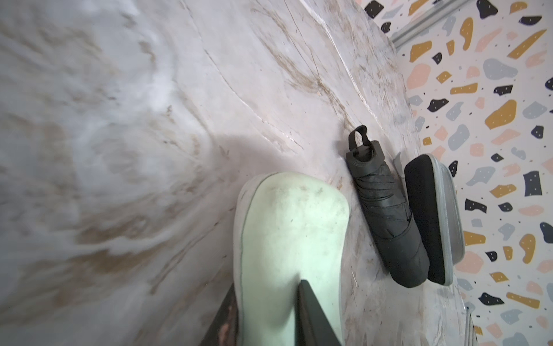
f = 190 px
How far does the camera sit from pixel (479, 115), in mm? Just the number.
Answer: 493
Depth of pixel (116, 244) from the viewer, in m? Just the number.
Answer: 0.077
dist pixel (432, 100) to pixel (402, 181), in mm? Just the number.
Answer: 354
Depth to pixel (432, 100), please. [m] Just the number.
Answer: 0.554
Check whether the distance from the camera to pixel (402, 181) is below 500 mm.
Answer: Yep.
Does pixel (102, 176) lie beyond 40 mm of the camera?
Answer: Yep.
